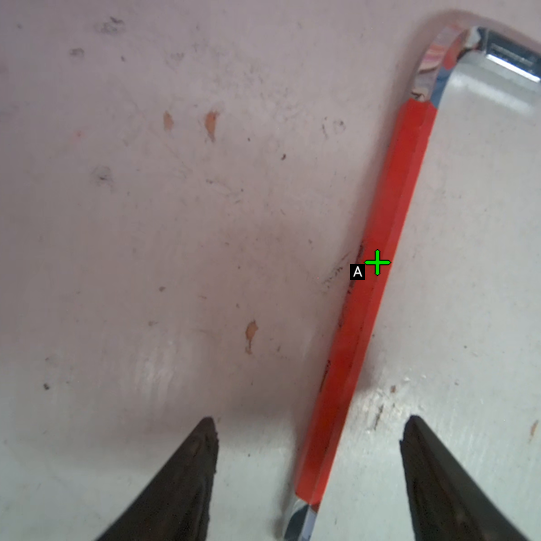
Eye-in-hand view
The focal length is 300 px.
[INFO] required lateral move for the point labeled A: right
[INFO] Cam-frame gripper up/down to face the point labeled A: up
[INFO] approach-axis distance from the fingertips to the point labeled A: 2.3 cm
